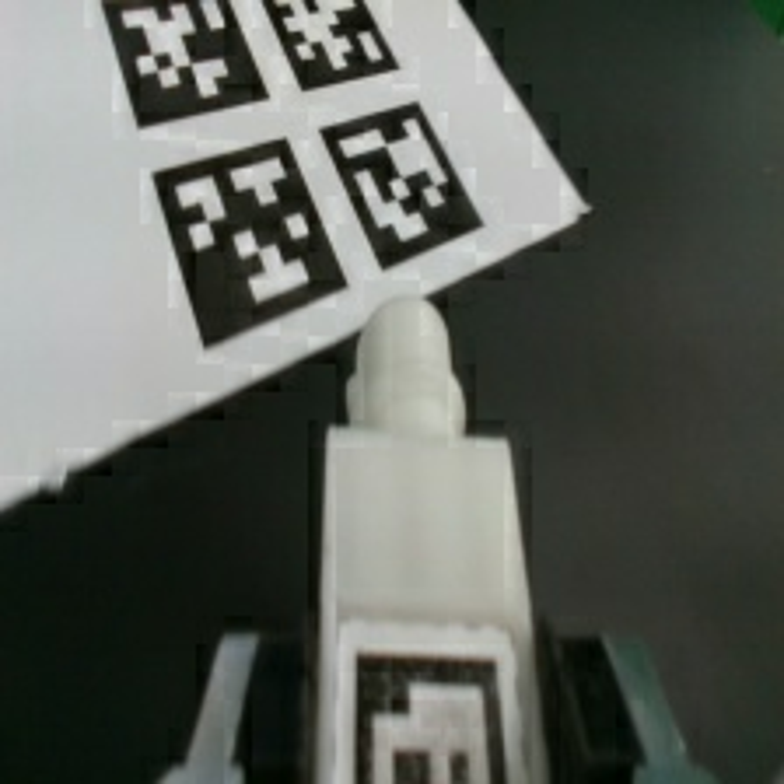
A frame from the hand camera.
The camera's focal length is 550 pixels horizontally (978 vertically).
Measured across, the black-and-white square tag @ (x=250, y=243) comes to 4.5 centimetres.
